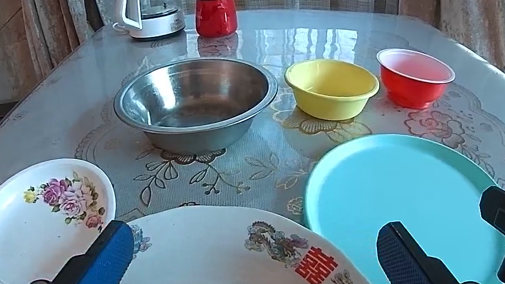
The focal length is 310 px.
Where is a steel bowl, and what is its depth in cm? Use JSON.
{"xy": [196, 104], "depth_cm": 37.9}
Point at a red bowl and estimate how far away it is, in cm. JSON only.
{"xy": [416, 79], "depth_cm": 34.0}
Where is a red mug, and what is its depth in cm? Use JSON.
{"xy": [215, 13], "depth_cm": 58.7}
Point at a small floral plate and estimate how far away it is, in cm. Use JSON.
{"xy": [40, 220], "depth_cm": 22.6}
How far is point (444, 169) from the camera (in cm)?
27.8
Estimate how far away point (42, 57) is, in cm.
105.5
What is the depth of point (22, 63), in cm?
114.2
